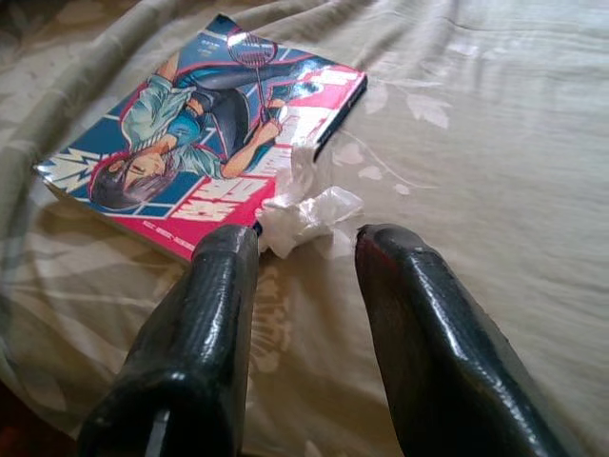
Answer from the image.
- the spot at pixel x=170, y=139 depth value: 28 centimeters
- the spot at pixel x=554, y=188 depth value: 26 centimeters
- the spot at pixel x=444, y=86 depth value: 32 centimeters
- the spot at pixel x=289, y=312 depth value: 22 centimeters
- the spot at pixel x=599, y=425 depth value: 19 centimeters
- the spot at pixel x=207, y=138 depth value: 28 centimeters
